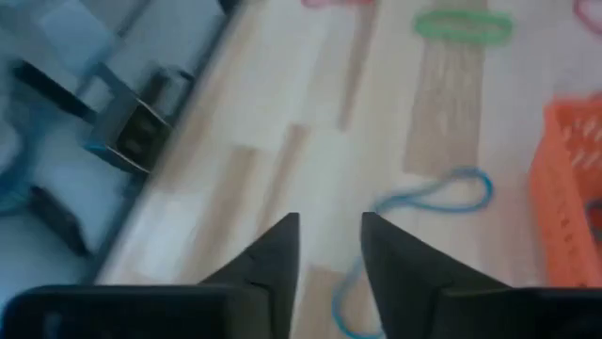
how much to move the arm left or right and up or down so it lines up with the basket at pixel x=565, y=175
[inches] Number only. Count right and down as positive.
[4, 0]
How far is the basket from me, looking through this camera in inches? Number only.
5
